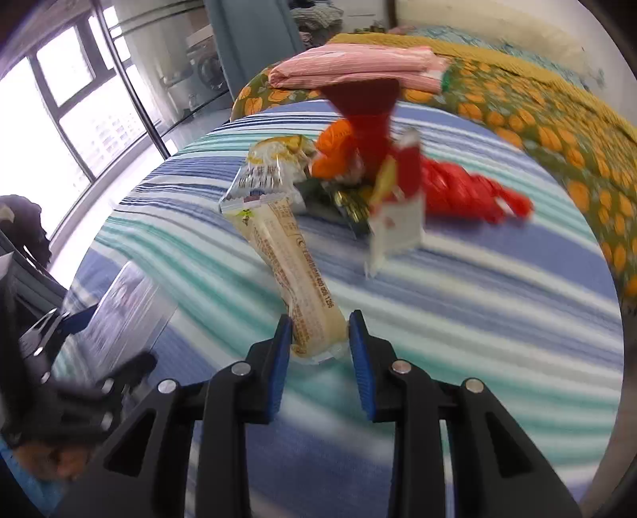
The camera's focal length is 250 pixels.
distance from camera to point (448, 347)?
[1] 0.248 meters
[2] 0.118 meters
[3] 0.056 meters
[2]
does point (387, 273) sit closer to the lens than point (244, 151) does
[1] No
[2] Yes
[2]
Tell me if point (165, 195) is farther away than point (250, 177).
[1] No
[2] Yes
[2]
